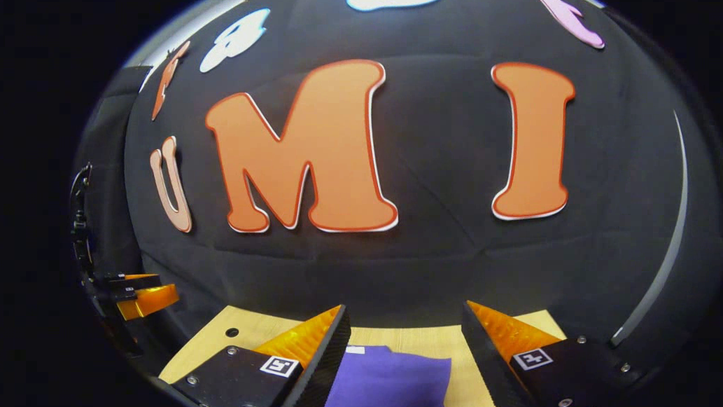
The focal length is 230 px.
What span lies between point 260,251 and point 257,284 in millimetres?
151

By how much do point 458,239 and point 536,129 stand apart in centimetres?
25.3

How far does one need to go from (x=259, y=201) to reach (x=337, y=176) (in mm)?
164

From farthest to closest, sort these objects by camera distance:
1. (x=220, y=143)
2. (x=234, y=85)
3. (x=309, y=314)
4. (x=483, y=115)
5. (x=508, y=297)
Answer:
(x=309, y=314), (x=508, y=297), (x=220, y=143), (x=234, y=85), (x=483, y=115)

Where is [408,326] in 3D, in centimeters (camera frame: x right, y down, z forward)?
(11.4, 37.4, 51.1)

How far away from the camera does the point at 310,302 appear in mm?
516

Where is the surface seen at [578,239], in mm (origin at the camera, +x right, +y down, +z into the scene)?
(458, 80, 308)

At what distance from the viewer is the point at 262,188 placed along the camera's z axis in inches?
14.73

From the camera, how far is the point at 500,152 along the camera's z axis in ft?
0.930

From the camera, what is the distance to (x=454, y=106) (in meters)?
0.271

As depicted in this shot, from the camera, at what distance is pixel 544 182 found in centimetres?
28.4

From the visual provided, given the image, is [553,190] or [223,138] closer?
[553,190]

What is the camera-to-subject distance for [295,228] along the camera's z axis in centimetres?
39.9

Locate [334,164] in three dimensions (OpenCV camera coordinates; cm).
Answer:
(-4.2, -6.7, 33.4)

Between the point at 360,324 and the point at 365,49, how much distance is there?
691mm

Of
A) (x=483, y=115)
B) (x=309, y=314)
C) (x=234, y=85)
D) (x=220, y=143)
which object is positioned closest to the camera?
(x=483, y=115)

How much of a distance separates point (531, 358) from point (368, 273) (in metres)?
0.390

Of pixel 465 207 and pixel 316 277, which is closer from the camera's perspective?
pixel 465 207

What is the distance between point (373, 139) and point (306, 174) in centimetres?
12.1

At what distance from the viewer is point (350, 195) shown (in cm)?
35.0

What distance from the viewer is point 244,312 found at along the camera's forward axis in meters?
0.655

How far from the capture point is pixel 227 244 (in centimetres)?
47.2
